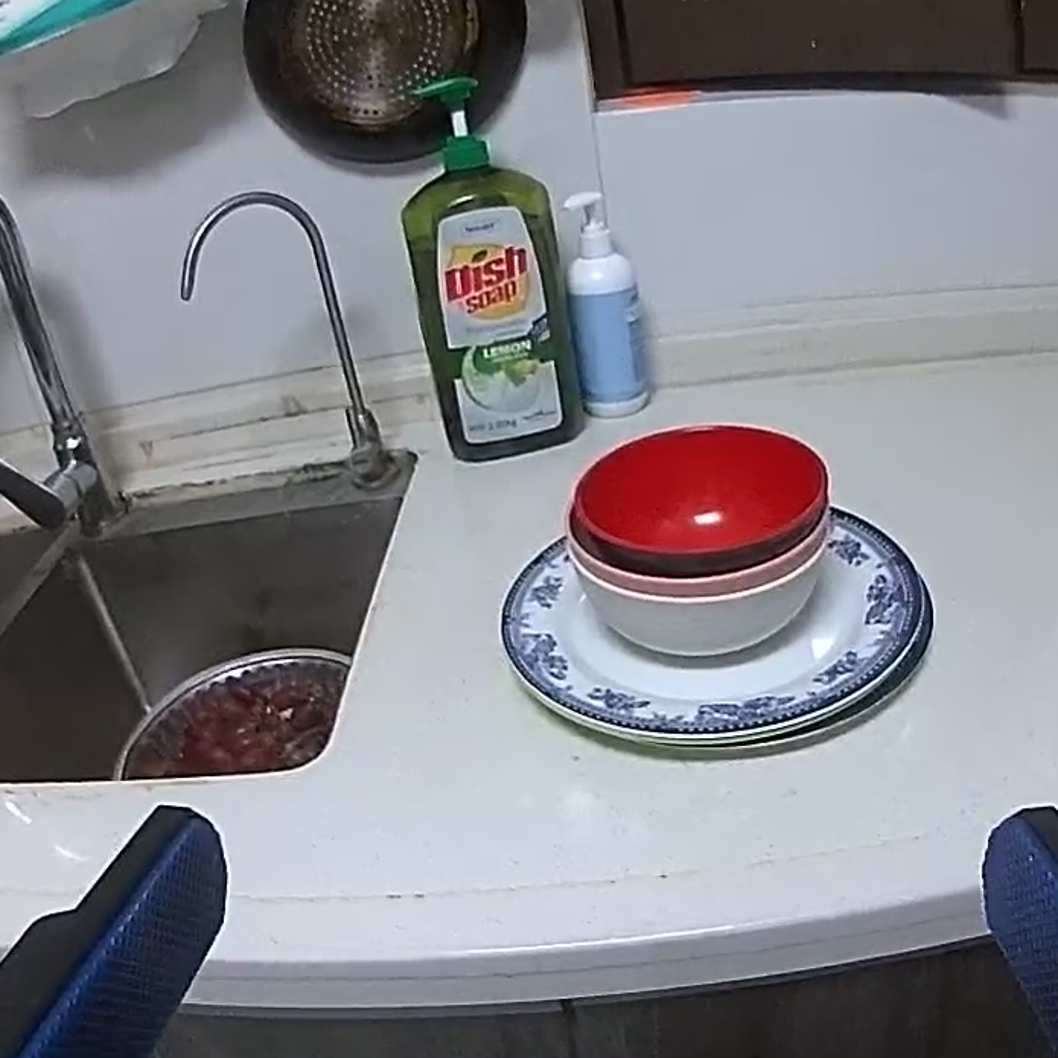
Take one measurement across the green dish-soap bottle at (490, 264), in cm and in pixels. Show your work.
Physical size ≈ 10.3 cm
Edges: (414, 278), (556, 253)
Size in pixels = √((556 - 414)² + (278 - 253)²) = 144 px
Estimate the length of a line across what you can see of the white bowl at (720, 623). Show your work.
Physical size ≈ 9.7 cm
Edges: (601, 619), (812, 594)
Size in pixels = √((812 - 601)² + (619 - 594)²) = 212 px
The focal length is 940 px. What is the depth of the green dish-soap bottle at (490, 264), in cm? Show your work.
Depth = focal length · physical size / size in pixels = 940 · 10.3 / 144 = 67.2 cm
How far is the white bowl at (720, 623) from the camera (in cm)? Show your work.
Depth = focal length · physical size / size in pixels = 940 · 9.7 / 212 = 43.0 cm
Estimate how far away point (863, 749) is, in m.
0.392
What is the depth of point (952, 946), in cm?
34.5
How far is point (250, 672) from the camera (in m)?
0.752
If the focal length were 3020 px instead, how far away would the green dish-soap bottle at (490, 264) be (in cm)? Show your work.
Depth = focal length · physical size / size in pixels = 3020 · 10.3 / 144 = 216.0 cm
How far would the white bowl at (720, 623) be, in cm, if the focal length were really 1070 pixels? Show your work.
Depth = focal length · physical size / size in pixels = 1070 · 9.7 / 212 = 49.0 cm
